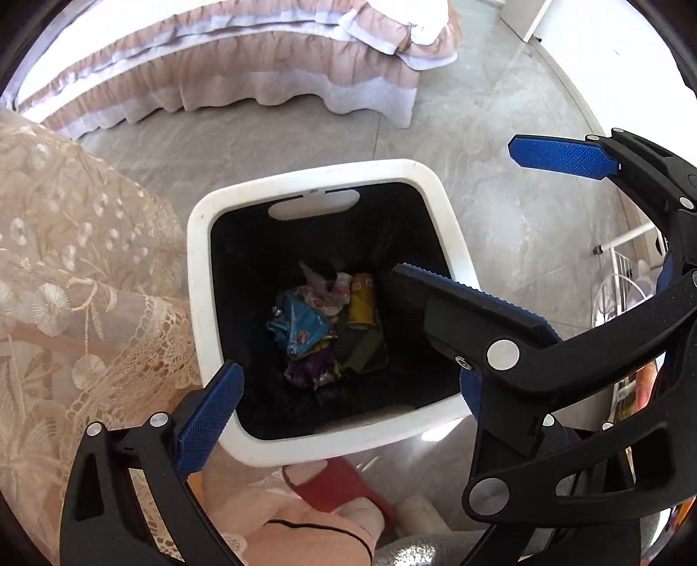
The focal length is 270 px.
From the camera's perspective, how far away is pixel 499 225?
0.538 m

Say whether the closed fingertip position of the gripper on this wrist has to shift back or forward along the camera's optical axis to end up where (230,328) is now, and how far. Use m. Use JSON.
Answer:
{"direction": "forward", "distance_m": 0.064}

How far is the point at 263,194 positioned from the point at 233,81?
0.543 metres

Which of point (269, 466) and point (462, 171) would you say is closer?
point (269, 466)

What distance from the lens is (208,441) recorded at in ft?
0.237

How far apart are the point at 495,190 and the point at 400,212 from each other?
1.564ft

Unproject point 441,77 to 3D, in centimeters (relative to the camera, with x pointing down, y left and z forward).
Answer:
(-73.3, -31.3, 66.1)

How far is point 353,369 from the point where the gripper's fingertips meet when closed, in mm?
300

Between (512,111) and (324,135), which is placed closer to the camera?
(324,135)

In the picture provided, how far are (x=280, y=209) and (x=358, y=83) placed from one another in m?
0.440

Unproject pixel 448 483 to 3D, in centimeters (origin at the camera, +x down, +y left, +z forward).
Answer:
(38.5, -19.9, 40.9)

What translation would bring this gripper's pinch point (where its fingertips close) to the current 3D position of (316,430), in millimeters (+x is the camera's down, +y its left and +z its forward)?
(61, 22, 34)

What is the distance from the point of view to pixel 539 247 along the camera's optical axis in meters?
0.540

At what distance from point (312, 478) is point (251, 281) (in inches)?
12.82

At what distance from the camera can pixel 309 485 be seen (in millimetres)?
348

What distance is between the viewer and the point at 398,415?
6.41 inches

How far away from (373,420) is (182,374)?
15.0 cm

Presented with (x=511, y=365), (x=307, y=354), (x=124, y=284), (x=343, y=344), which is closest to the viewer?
(x=511, y=365)

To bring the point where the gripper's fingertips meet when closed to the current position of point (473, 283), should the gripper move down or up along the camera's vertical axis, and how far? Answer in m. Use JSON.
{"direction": "up", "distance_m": 0.040}

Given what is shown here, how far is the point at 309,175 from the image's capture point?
0.192 metres

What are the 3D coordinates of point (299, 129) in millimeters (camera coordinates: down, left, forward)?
(-385, 120, 546)

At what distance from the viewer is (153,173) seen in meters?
0.500

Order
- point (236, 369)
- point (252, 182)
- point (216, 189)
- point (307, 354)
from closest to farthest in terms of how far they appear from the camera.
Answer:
point (236, 369) → point (252, 182) → point (307, 354) → point (216, 189)

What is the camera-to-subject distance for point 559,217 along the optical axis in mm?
573

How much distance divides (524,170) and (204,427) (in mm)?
855

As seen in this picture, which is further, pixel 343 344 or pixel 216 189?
pixel 216 189

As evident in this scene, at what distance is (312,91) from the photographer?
503 mm
